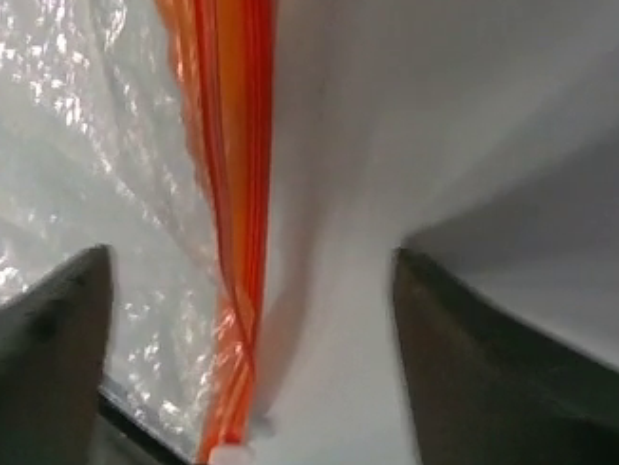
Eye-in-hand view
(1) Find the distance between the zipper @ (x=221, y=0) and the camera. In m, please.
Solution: 0.107 metres
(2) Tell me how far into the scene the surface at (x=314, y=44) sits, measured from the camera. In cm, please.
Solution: 12.2 centimetres
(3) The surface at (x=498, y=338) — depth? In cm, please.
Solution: 9.8 centimetres
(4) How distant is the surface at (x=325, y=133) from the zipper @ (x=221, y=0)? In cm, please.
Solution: 3.6 centimetres
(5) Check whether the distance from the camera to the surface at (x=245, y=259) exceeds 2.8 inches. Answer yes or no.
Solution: yes
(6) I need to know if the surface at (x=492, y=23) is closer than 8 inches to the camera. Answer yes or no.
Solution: yes
